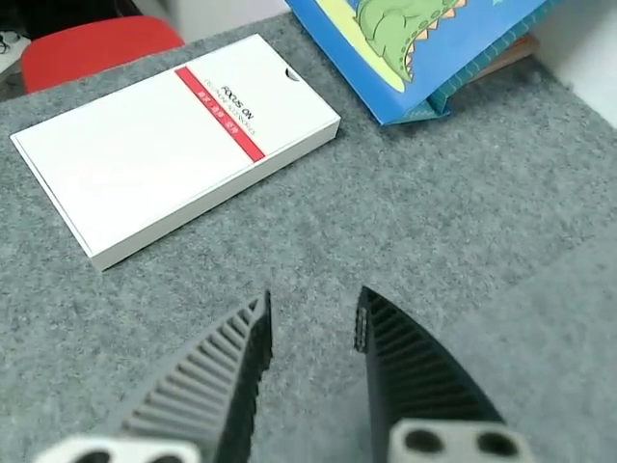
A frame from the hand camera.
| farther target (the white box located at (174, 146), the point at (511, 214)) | the point at (511, 214) |
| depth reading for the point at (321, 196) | 11 inches |
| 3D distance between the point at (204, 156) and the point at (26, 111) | 5 inches |
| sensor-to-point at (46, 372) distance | 9 inches |
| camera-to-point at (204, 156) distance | 11 inches |
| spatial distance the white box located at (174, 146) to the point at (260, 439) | 7 inches |
